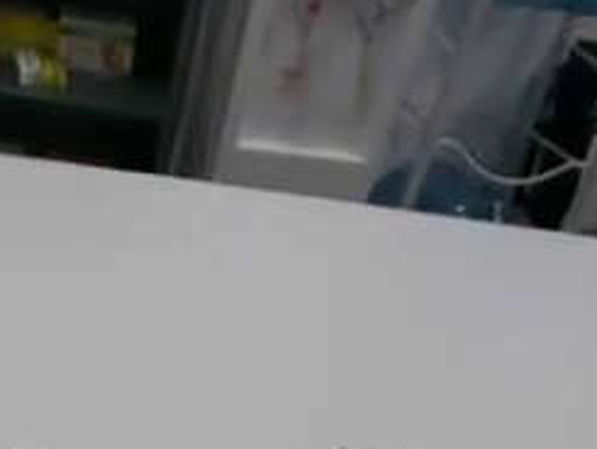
Operator: Depth comparison between the point at (86, 93) and the point at (115, 176): which is farther?
Robot: The point at (86, 93)
Operator: Depth comparison between the point at (551, 28) and the point at (395, 47): which is farther?
Robot: The point at (551, 28)
Operator: Depth comparison between the point at (476, 50) and the point at (279, 37): which is farther?
Robot: The point at (476, 50)
Operator: Tell me the distance between the camera and the point at (257, 91). A rough figure will do.
Robot: 137 cm
